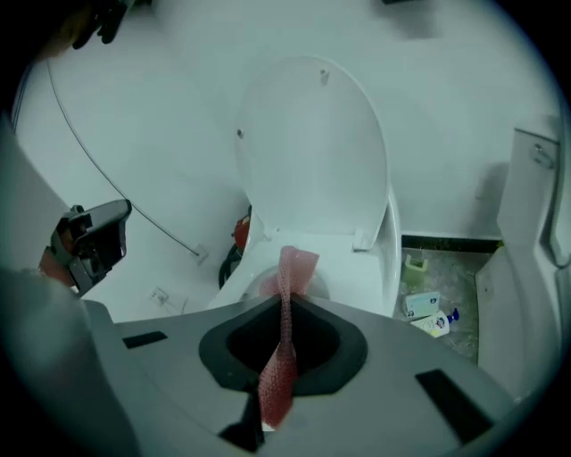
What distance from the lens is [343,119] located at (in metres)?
0.18

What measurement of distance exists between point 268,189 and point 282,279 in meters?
0.30

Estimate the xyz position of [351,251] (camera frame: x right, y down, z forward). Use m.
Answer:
(0.130, 0.046, 0.248)

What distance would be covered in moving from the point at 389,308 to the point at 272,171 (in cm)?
37.4

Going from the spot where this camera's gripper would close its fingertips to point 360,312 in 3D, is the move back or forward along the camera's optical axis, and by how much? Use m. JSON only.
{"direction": "back", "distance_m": 0.037}

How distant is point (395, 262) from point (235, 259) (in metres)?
0.77

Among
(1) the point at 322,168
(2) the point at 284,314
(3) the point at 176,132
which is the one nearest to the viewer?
(2) the point at 284,314

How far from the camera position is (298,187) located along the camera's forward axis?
0.32 m

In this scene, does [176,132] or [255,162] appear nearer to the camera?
[255,162]

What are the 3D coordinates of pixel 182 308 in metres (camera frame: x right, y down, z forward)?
(-0.617, 0.481, 0.619)

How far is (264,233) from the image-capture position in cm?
43.7

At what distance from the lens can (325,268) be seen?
0.838 ft

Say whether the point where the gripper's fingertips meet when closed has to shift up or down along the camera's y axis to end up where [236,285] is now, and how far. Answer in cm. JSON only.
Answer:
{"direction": "down", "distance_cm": 10.1}

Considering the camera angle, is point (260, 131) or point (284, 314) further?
point (260, 131)

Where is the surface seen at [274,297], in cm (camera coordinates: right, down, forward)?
(-0.9, 5.4, 9.7)

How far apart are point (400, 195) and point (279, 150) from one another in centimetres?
54.0

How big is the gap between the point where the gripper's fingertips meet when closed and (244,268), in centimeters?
29.9

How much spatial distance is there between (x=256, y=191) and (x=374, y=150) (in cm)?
31.3

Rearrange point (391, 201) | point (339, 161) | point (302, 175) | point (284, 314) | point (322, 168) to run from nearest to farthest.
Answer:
point (284, 314) < point (391, 201) < point (339, 161) < point (322, 168) < point (302, 175)

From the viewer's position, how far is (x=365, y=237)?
252mm

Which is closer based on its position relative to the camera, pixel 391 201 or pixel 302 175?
pixel 391 201

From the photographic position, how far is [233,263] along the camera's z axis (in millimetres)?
840

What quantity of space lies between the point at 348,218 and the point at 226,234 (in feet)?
2.61

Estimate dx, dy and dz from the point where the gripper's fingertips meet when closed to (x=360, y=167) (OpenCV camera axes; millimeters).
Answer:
(135, -156, 96)

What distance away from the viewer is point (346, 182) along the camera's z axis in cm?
23.5

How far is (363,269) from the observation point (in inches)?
8.41

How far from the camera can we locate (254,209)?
0.43 metres
